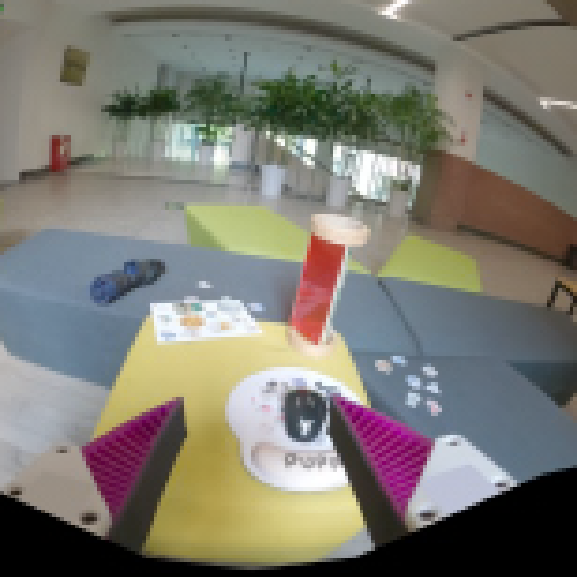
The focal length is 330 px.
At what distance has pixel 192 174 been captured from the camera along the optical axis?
457.4 cm

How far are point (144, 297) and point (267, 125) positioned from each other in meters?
3.52

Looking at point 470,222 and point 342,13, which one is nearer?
point 342,13

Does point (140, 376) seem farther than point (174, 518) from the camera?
Yes

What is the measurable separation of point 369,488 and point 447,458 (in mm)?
29

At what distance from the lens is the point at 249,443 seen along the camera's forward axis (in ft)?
1.36

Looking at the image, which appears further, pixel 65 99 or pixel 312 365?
pixel 65 99

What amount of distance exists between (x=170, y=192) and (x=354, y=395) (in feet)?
11.45

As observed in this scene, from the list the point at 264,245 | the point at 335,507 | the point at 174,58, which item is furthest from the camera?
the point at 174,58

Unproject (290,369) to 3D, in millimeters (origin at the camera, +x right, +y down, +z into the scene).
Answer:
(5, 144, 577)

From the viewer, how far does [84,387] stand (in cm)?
87.6

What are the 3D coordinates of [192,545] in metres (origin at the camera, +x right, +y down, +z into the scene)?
(-0.099, 0.304, 0.280)

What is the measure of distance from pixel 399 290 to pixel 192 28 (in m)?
6.17

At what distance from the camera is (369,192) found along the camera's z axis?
16.630 feet

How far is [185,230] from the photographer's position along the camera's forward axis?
95.01 inches

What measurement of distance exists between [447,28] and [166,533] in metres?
5.73

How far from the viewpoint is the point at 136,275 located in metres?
0.78

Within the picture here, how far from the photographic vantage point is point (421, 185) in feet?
15.42

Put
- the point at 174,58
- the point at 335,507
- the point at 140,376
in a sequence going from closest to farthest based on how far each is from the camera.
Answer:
1. the point at 335,507
2. the point at 140,376
3. the point at 174,58

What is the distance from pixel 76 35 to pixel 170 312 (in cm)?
581.5

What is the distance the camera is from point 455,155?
4.14 meters

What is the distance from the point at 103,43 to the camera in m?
4.00

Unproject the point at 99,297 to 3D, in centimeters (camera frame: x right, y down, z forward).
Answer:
(-44.9, 2.7, 69.3)
